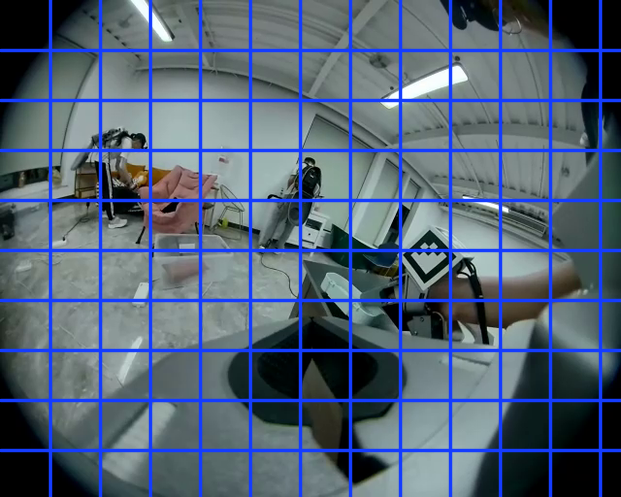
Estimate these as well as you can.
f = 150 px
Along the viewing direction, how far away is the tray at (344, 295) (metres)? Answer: 0.23 metres.
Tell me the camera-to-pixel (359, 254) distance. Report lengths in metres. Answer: 2.64 metres.
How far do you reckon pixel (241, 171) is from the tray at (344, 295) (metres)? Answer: 2.74 metres.
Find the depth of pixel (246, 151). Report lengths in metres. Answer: 2.14 metres.
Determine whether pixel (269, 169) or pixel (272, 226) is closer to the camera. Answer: Pixel (272, 226).
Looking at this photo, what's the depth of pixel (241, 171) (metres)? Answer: 2.23 metres.
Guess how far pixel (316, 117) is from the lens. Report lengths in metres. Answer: 2.28 metres.
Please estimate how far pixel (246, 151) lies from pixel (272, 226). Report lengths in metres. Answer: 1.45 metres.
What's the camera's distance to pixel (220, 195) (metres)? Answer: 2.05 metres.
